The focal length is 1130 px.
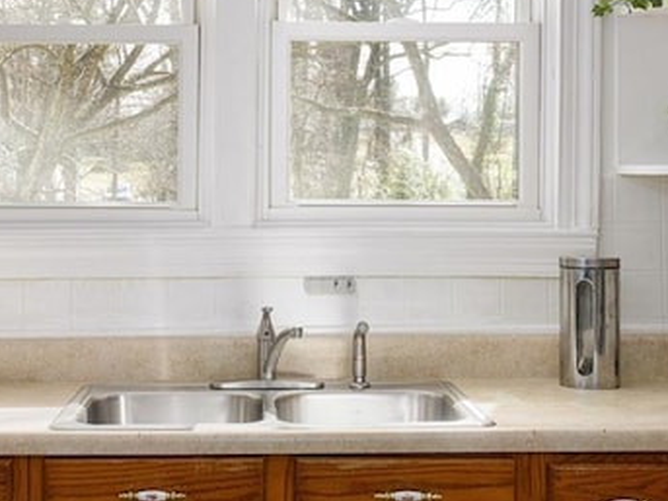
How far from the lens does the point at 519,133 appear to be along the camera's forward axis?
2.94 m

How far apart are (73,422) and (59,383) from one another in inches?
18.7

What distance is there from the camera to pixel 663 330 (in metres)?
2.92

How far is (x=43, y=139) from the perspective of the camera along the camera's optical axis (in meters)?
2.84

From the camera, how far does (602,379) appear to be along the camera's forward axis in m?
2.72

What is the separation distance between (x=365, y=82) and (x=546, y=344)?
2.62ft

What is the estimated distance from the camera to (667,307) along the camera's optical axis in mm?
2933

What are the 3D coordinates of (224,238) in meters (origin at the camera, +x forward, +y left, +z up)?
(2.78, 0.27, 0.03)

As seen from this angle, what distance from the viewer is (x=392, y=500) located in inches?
88.5

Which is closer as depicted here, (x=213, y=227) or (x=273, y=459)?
(x=273, y=459)

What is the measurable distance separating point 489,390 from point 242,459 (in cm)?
72

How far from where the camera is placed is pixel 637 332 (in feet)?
9.56

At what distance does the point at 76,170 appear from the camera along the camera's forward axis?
112 inches

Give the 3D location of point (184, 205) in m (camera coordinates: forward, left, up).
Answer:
(2.86, 0.38, 0.11)

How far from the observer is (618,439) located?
2286 millimetres

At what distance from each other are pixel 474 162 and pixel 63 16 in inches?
44.3

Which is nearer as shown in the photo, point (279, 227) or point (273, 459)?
point (273, 459)

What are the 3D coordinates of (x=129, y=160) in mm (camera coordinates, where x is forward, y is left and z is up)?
(2857, 524, 229)

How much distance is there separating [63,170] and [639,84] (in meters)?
1.47

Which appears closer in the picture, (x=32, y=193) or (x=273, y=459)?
(x=273, y=459)

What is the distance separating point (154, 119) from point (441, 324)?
0.89m
